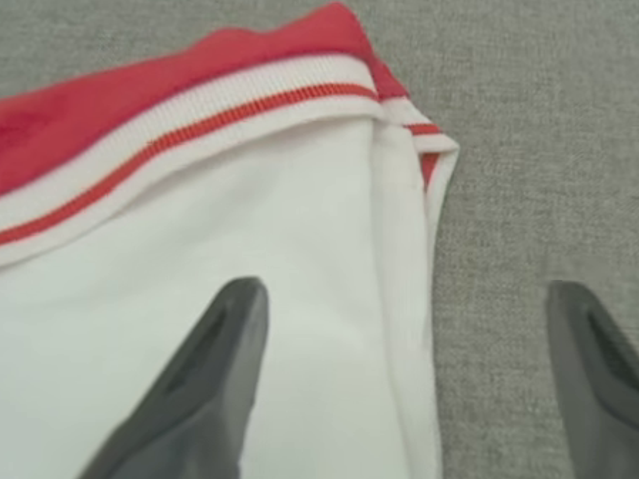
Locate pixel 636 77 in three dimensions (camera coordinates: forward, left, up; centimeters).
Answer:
(18.4, -8.6, 4.4)

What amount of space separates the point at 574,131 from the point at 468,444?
87 millimetres

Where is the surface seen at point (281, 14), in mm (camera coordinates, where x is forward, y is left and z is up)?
(203, 11, 64)

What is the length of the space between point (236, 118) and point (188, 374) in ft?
0.221

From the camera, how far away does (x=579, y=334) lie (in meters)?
0.091

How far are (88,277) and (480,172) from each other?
0.089m

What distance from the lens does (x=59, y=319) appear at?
13.7 centimetres

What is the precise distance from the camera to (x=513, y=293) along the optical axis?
0.143m

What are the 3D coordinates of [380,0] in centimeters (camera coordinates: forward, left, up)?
(20.9, -1.8, 7.1)

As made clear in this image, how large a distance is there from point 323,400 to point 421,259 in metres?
0.036

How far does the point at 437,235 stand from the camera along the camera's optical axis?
152mm

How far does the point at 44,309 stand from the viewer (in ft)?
0.455

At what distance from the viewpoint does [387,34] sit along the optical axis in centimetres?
19.7

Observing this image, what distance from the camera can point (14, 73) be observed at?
192 mm

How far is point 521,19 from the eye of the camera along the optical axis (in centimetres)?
20.1

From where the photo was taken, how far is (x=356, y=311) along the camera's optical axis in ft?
0.431
